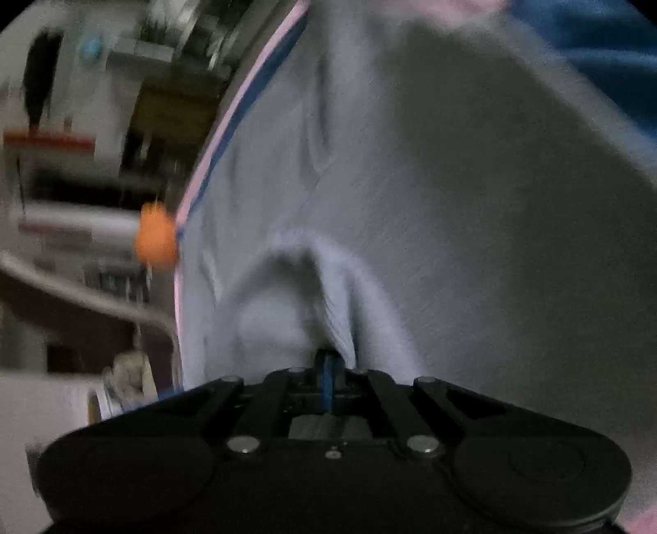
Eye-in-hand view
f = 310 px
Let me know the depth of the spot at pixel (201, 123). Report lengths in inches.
72.0 inches.

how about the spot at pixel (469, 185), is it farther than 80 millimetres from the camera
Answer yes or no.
Yes.

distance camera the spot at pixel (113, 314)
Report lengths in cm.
48.5 centimetres.

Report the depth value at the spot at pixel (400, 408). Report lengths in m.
0.072 metres.

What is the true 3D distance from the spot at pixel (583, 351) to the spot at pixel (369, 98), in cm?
15.6 centimetres.

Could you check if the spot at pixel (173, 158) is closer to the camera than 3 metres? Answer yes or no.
Yes.

